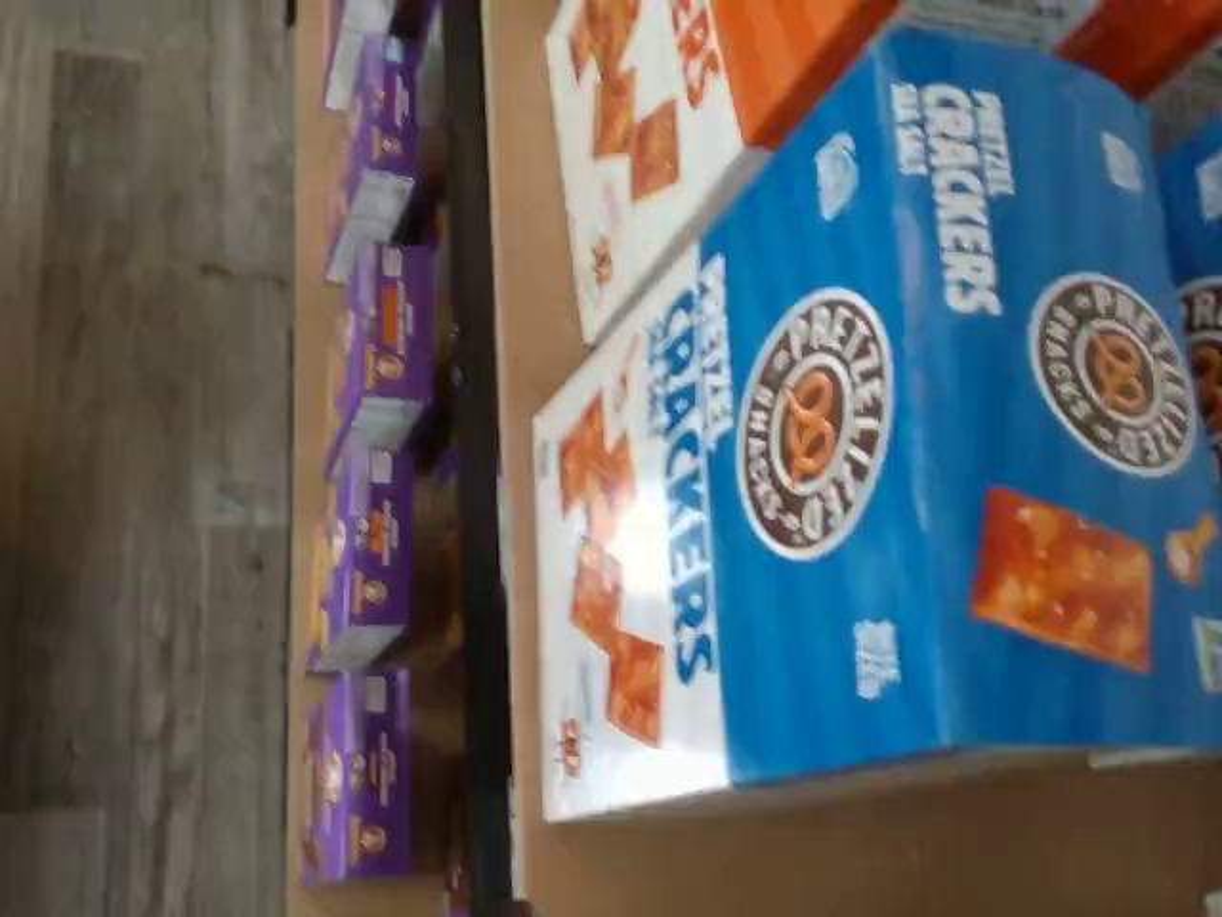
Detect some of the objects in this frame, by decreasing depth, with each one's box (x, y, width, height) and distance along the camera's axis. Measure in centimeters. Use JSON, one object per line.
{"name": "purple snack box", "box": [327, 36, 89, 247], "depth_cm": 95.4}
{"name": "purple snack box", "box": [325, 245, 108, 233], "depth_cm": 88.7}
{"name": "purple snack box", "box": [307, 449, 107, 223], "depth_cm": 82.4}
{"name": "purple snack box", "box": [300, 667, 114, 218], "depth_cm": 77.3}
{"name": "orange and white cracker box", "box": [546, 0, 552, 344], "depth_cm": 36.5}
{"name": "blue pretzel cracker box", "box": [535, 29, 687, 792], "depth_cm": 20.8}

